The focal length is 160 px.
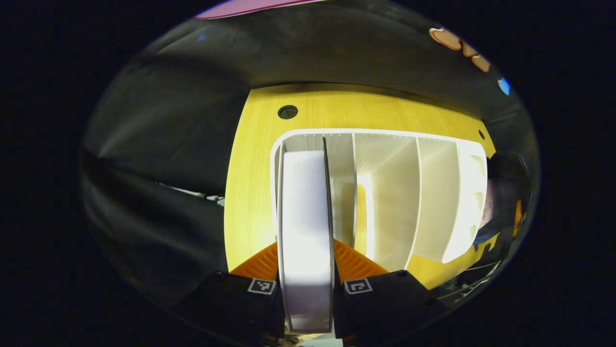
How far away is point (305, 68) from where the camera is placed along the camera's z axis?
0.905 ft

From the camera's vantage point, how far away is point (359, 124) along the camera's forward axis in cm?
36.5

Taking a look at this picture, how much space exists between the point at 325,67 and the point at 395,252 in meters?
0.44

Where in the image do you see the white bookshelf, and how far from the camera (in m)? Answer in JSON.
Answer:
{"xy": [385, 193], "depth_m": 0.247}

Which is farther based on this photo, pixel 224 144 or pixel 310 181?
pixel 224 144

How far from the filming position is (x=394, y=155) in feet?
0.68

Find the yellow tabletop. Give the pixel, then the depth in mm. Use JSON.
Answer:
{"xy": [250, 193], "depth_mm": 317}

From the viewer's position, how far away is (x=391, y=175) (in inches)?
8.78

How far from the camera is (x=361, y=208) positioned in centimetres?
30.5

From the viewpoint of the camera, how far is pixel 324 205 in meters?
0.12

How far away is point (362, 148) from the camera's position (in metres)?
0.19

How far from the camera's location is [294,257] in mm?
98

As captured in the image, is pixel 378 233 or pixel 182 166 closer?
pixel 378 233

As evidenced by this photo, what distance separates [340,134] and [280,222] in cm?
11.3

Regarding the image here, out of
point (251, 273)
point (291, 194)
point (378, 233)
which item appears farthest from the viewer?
point (378, 233)

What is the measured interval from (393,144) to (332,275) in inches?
7.06

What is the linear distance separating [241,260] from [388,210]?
0.33 m

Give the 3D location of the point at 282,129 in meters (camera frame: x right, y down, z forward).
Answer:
(-0.063, -0.129, 0.353)

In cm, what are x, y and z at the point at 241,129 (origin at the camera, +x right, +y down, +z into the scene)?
(-17.2, -13.8, 35.6)
